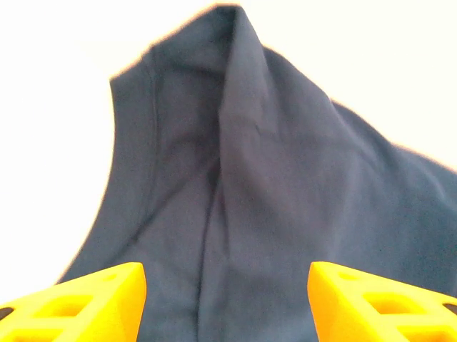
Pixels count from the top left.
**Question:** How far is the t-shirt near (243,185) from where the fingertips are? (Unit: metres)
**Answer:** Around 0.078 m to the t-shirt near (243,185).

